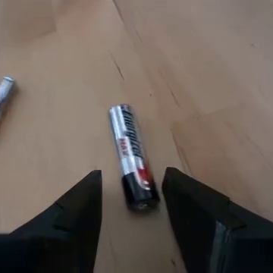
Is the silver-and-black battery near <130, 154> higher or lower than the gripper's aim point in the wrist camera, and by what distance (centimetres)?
up: 1.4
